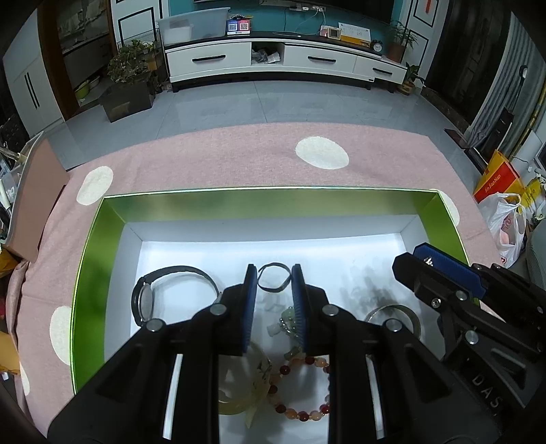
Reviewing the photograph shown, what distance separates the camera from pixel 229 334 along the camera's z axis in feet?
0.224

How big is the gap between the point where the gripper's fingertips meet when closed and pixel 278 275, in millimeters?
44

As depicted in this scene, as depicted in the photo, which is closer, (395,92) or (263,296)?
(263,296)

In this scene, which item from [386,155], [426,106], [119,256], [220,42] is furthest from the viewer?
[426,106]

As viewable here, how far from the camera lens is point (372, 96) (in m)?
1.454

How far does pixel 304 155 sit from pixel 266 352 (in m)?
0.222

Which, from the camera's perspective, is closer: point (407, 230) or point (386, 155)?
point (407, 230)

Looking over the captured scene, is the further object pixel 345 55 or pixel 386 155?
pixel 345 55

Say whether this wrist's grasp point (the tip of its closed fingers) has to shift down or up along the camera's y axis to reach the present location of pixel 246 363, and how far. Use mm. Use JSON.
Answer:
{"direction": "down", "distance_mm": 73}

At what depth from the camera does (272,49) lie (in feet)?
4.002

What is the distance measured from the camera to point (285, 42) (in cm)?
109.8

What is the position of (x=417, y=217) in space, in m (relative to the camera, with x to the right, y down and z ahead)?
(0.141, 0.001, 0.168)

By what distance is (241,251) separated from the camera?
181mm

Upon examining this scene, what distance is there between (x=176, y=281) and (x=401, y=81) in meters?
2.285

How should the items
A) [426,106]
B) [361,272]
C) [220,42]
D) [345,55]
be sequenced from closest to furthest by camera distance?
[361,272]
[220,42]
[345,55]
[426,106]

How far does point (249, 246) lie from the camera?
18.4 centimetres

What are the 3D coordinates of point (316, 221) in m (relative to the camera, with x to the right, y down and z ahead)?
(0.035, 0.004, 0.165)

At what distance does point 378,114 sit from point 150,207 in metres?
1.628

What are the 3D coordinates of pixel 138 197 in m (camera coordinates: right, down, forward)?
(-0.093, -0.013, 0.123)

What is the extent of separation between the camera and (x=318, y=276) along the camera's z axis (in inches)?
6.80

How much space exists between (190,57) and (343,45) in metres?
1.133

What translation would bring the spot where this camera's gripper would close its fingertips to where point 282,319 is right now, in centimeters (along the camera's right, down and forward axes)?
(0.8, 4.4, 1.6)

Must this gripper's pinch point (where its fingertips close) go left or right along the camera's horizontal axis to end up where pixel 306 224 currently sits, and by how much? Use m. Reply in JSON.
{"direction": "right", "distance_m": 0.027}

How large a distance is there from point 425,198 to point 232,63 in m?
1.547

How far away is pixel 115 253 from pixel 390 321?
0.184 m

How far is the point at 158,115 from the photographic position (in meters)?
1.102

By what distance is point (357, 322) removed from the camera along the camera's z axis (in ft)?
0.231
